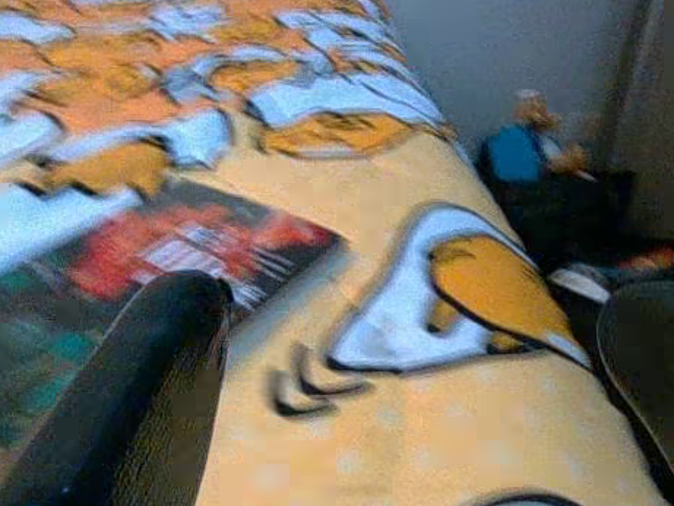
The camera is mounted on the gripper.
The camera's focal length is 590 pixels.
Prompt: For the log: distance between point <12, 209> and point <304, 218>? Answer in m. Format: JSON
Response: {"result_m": 0.184}

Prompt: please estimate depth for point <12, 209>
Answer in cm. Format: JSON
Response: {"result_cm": 38.5}

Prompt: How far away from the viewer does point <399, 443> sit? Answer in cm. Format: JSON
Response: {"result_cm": 24.3}

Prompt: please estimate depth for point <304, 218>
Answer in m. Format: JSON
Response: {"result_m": 0.377}

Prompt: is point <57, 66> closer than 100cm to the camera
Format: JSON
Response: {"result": true}

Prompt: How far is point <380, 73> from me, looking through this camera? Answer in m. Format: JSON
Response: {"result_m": 0.662}

